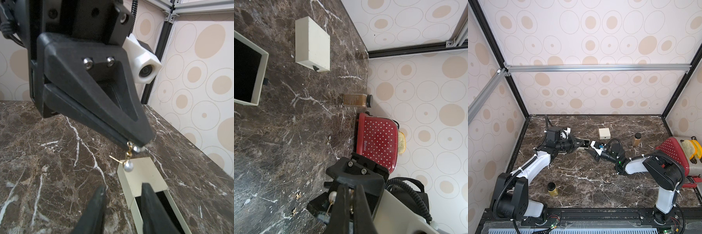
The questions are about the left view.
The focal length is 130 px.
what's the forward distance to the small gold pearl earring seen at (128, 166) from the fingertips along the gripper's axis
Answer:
0.006 m
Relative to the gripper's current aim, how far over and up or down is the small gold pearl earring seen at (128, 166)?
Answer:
0.003 m right, 0.017 m up
